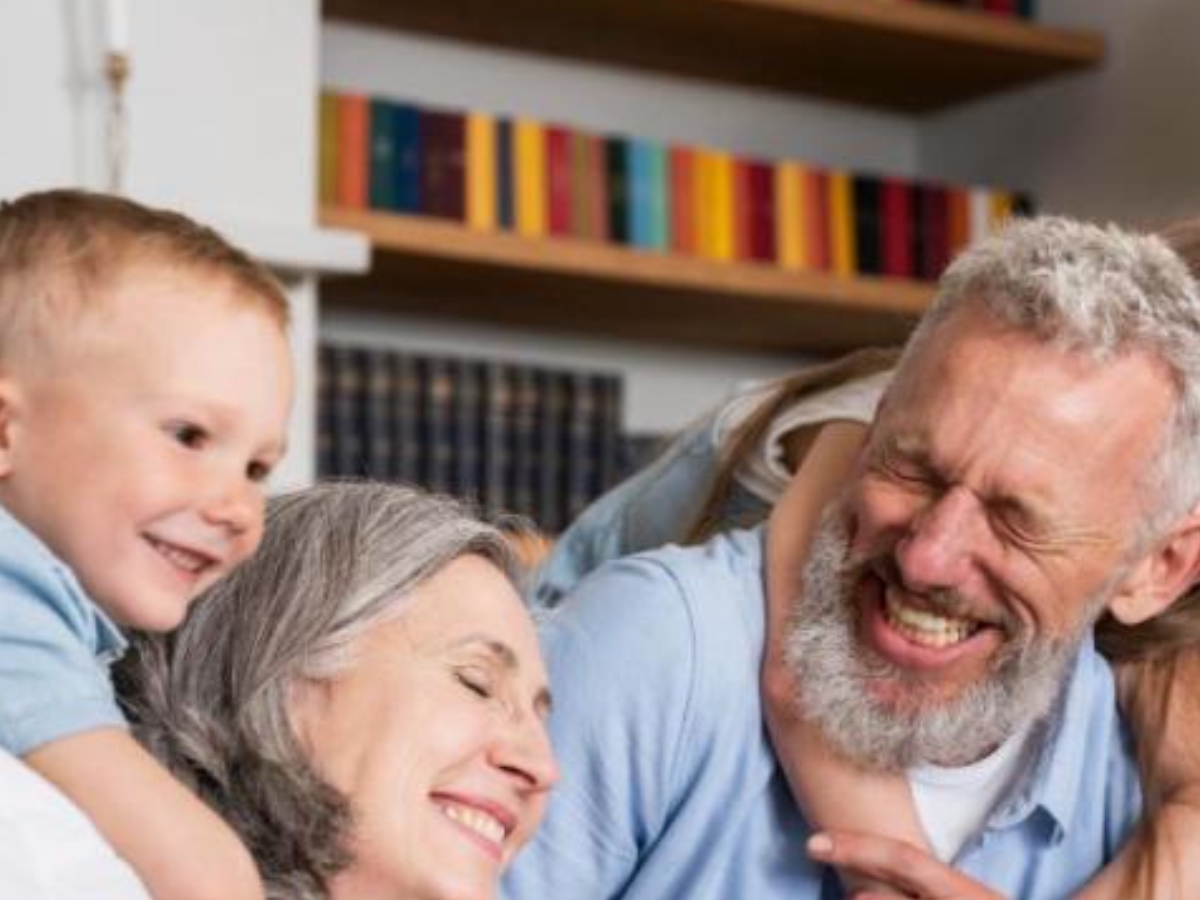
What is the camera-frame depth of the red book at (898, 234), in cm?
448.8
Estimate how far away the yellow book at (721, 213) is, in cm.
434.0
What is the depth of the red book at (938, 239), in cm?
452.0
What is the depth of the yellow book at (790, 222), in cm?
439.8
